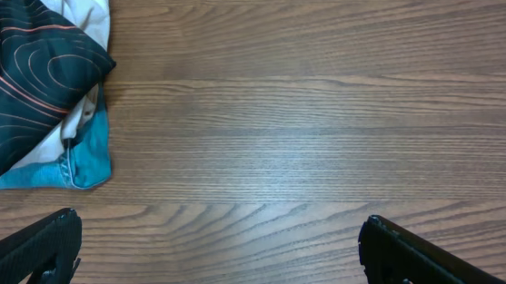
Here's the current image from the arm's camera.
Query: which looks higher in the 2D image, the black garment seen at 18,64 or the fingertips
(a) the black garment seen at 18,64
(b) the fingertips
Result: a
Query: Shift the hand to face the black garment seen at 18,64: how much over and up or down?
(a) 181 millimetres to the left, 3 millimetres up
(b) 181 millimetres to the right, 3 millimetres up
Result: a
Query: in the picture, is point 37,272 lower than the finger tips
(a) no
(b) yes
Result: b
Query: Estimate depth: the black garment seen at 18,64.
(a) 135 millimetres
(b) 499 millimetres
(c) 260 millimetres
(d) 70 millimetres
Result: c
